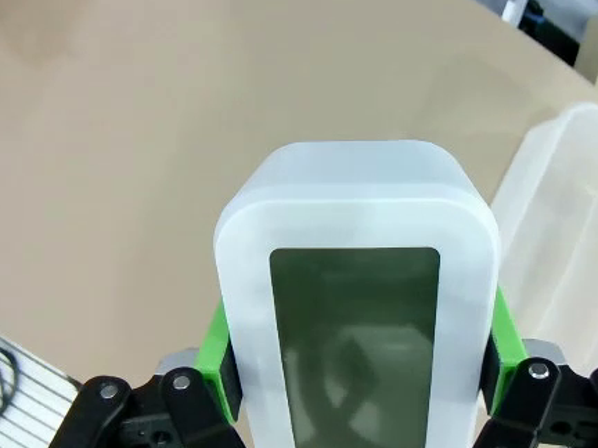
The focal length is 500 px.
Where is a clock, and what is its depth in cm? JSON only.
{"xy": [356, 299], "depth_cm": 10.8}
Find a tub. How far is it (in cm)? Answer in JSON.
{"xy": [597, 221], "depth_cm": 60.4}
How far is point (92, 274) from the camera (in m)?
0.46
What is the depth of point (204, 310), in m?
0.49
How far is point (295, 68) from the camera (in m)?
0.52
